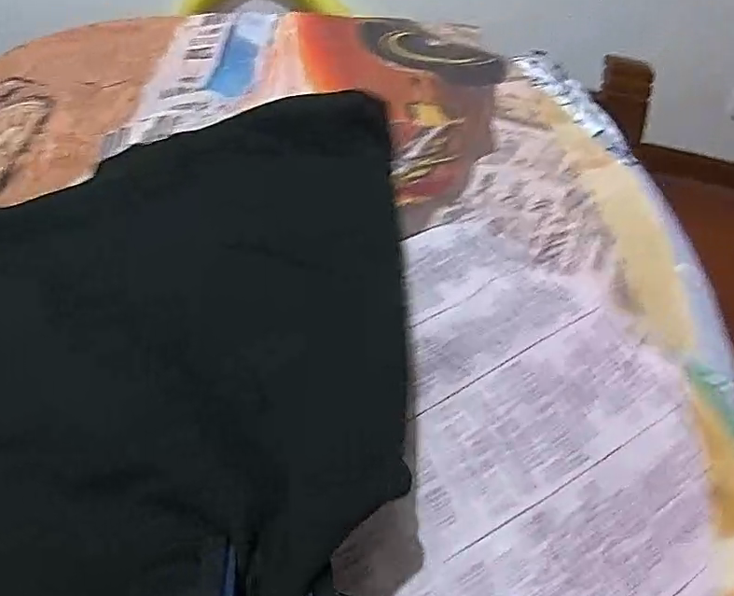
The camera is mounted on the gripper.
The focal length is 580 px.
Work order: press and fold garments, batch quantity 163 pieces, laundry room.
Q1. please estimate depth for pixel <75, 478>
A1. 5.6in

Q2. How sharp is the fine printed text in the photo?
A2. It is blurry and smeared, so the small text can't be read.

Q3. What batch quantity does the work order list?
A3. The work order lists a batch quantity of 163 pieces.

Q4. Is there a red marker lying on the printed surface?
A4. No, there is no red marker on the printed surface.

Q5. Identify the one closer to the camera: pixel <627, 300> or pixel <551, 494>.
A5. pixel <551, 494>

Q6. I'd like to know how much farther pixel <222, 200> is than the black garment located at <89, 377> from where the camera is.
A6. 2.5in

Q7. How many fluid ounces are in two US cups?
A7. Two US cups hold 16 US fluid ounces.

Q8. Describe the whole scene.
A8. A piece of black fabric lies across a rounded surface covered in colorful printing that looks like newspaper pages. The surface has orange, white and yellow areas with lines of small text. Behind it are a pale wall and some reddish-brown wood.

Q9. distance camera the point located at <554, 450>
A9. 6.3in

